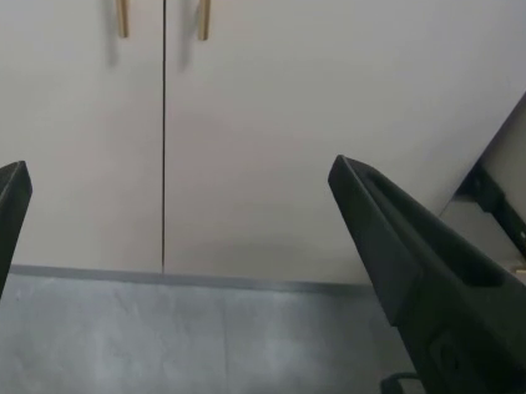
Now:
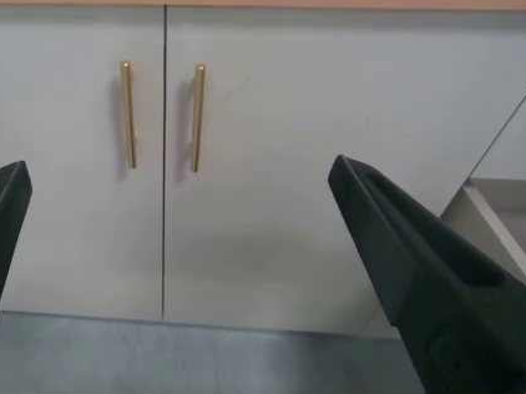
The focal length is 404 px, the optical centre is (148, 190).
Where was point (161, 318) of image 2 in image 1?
[161, 270]
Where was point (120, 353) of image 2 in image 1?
[114, 314]
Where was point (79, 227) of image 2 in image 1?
[61, 141]
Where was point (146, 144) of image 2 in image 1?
[141, 8]
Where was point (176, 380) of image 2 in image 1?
[179, 344]
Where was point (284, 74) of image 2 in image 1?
out of view
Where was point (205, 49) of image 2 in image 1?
out of view
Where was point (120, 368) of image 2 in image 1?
[114, 331]
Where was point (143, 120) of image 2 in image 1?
out of view
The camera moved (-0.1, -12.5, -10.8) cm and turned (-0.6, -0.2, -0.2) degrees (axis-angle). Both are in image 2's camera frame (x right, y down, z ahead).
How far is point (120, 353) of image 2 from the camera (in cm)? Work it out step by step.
In image 1: (114, 314)
Lens distortion: small
Corrected for the turn = (114, 314) rotated by (0.6, 0.2, 0.2) degrees = (115, 309)
Shift in y = 309 - 353 = -44 px
Pixels from centre = 309 - 190 = 119 px
Depth = (focal length × move down - pixels from centre × move ahead) / shift = (404 × (-12.5) - 119 × (-10.8)) / (-44) = (-5050 - (-1285.2)) / (-44) = -3764.8 / (-44) = 85.6 cm
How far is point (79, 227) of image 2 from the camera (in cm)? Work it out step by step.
In image 1: (61, 141)
Lens distortion: small
Corrected for the turn = (61, 141) rotated by (0.6, 0.2, 0.2) degrees = (63, 136)
Shift in y = 136 - 227 = -91 px
Pixels from centre = 136 - 190 = -54 px
Depth = (focal length × move down - pixels from centre × move ahead) / shift = (404 × (-12.5) - (-54) × (-10.8)) / (-91) = (-5050 - 583.2) / (-91) = -5633.2 / (-91) = 61.9 cm
